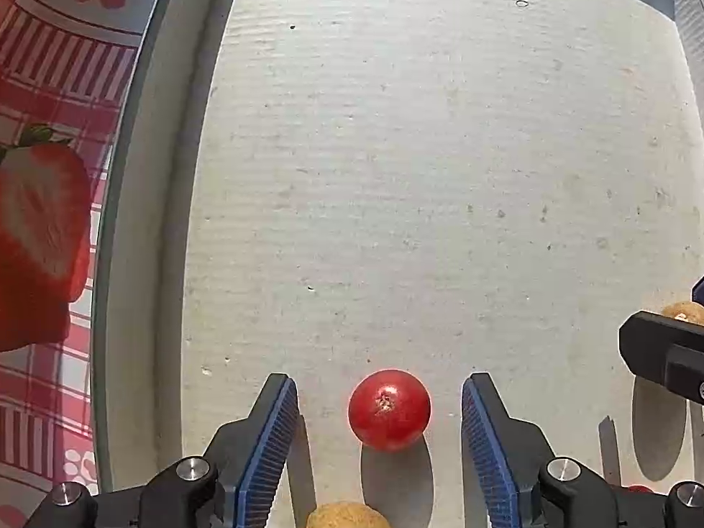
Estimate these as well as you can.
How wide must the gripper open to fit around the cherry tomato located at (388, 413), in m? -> That'd be about 0.021m.
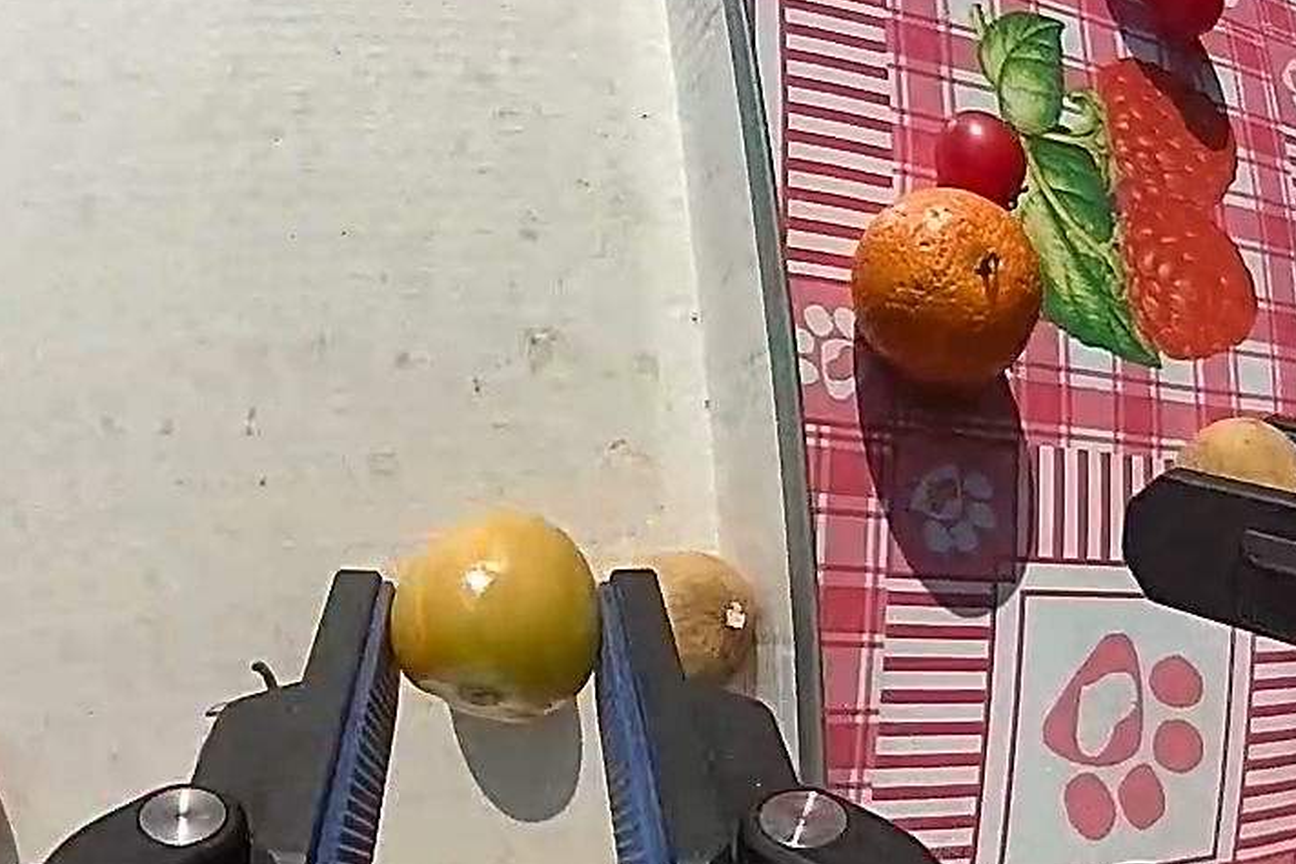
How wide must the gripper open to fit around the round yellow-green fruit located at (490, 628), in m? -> That'd be about 0.021m.
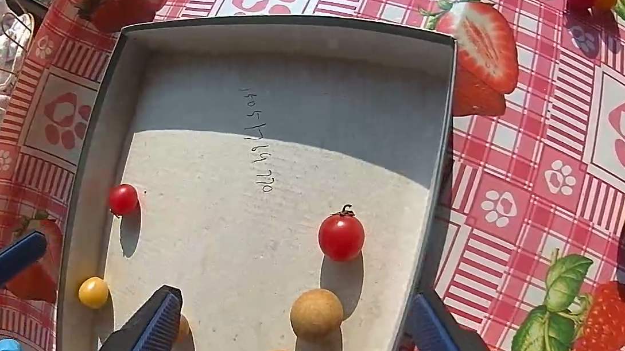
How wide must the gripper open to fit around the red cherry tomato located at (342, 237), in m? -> That'd be about 0.022m.
